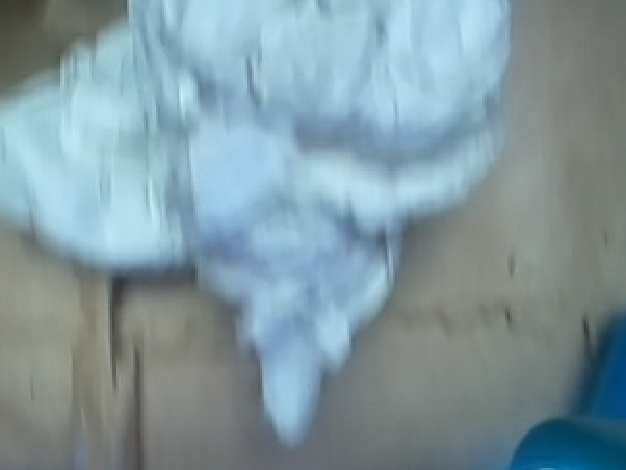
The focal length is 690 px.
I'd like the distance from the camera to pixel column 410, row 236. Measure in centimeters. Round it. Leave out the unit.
11
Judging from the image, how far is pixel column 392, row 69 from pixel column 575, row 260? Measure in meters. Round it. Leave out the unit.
0.06
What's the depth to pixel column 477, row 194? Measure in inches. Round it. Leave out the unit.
5
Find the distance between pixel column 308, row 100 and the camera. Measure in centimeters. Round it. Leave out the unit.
7
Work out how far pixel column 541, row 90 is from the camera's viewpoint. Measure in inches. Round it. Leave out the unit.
5
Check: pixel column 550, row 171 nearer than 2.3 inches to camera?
No.
